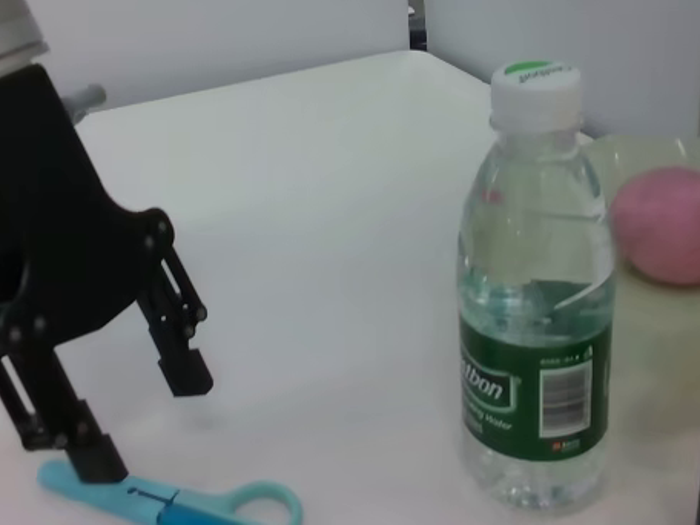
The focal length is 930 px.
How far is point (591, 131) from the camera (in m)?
0.73
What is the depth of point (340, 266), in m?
0.57
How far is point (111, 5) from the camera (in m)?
0.85
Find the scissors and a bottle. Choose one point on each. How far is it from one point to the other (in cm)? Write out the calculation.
Scissors: pixel (138, 501), depth ≈ 39.4 cm
Bottle: pixel (534, 244), depth ≈ 33.7 cm
Difference across the image ≈ 19.2 cm
Depth difference = 39.4 - 33.7 = 5.7 cm
Distance = √(difference across the image² + depth difference²) = √(19.2² + 5.7²) = 20.0 cm
